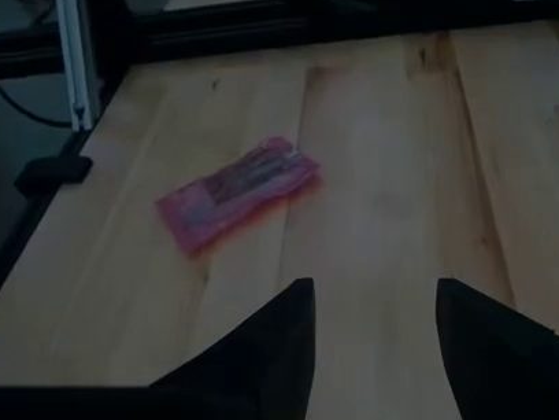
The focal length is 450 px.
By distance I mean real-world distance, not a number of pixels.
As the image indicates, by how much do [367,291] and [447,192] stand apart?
92mm

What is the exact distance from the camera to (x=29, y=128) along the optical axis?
0.457 metres

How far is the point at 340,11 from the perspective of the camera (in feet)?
1.427

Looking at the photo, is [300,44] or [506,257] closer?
[506,257]

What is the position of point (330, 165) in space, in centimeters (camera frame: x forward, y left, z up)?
(33.3, -3.9, 3.3)

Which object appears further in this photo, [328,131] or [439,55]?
[439,55]

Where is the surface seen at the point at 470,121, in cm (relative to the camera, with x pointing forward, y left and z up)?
(32.9, -14.8, 6.9)

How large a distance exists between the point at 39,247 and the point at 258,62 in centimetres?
25.4

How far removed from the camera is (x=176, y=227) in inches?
12.78

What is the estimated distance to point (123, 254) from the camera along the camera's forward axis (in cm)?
32.2

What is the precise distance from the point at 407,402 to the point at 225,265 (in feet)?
0.463

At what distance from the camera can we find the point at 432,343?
227mm

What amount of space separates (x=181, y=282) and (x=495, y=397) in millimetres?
245

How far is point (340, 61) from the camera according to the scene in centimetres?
42.1

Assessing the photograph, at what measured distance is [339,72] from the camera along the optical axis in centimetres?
41.0

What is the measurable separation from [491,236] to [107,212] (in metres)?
0.276

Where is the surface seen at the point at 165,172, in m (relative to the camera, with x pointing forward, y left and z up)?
(0.371, 0.089, 0.030)

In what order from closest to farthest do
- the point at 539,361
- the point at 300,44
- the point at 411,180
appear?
the point at 539,361 < the point at 411,180 < the point at 300,44

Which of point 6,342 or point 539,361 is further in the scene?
point 6,342

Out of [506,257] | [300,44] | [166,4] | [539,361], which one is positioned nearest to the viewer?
[539,361]

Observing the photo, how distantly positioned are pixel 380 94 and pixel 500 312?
0.322 meters

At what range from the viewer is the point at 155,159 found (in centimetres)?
38.4

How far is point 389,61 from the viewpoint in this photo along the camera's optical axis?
0.404 m
